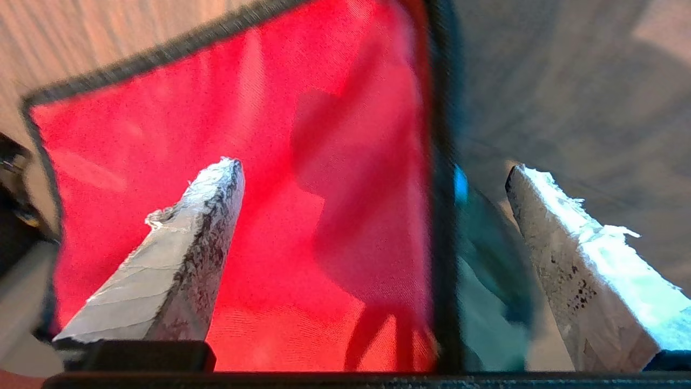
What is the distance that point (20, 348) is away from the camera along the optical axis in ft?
1.44

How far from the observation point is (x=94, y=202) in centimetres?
37.2

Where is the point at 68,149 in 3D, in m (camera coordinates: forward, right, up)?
(0.319, -0.254, 0.043)

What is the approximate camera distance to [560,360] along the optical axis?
1.149ft

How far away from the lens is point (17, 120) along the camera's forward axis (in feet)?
0.99

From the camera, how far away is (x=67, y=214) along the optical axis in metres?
0.41

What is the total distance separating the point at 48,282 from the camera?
490mm

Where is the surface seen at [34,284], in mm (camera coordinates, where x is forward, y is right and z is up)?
(483, -430, -121)

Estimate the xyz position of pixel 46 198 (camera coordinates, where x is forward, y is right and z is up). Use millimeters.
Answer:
(396, -339, -1)

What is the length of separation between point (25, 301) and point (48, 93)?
0.36 m

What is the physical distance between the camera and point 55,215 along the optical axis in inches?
16.72

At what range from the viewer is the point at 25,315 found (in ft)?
1.51

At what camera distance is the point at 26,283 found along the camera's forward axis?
0.48m
